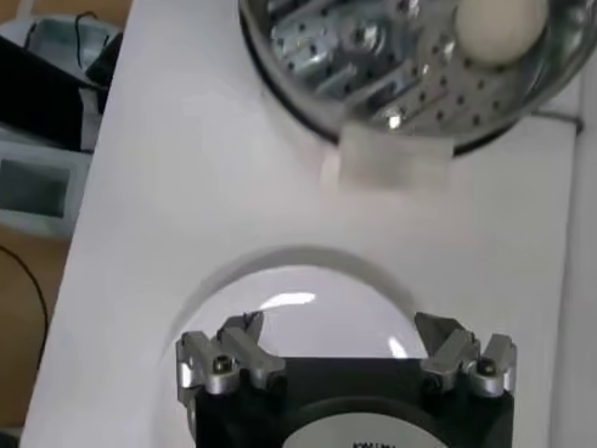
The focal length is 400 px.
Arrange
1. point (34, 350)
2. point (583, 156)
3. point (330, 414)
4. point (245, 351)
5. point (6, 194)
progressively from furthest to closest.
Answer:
1. point (34, 350)
2. point (6, 194)
3. point (583, 156)
4. point (245, 351)
5. point (330, 414)

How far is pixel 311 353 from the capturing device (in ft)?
1.514

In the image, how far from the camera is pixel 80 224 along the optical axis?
19.17 inches

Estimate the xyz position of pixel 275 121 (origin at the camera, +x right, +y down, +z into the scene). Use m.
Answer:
(-0.028, -0.128, 0.501)

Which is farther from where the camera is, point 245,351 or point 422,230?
point 422,230

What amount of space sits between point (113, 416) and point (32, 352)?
0.931 meters

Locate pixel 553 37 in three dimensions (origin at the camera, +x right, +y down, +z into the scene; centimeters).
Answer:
(21.6, -15.8, 32.2)

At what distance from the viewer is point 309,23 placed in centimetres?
35.8

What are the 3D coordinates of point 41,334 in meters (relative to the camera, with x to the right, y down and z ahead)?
(-0.744, 0.320, 1.193)

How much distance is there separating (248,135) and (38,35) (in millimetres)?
936

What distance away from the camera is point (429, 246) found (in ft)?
1.578

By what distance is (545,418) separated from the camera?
45.4 cm

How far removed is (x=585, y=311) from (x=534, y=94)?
1.061 feet

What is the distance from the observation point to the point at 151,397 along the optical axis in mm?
461

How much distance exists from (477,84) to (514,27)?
0.052 metres

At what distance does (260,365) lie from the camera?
5.88 inches

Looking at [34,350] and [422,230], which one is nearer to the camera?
[422,230]

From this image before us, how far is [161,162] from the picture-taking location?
1.625 feet

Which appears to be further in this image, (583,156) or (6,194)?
(6,194)

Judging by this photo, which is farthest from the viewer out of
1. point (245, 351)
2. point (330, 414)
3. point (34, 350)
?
point (34, 350)

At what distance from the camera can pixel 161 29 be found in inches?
20.30

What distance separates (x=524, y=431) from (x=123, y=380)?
47.3 centimetres

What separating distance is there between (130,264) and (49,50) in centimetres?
95.4
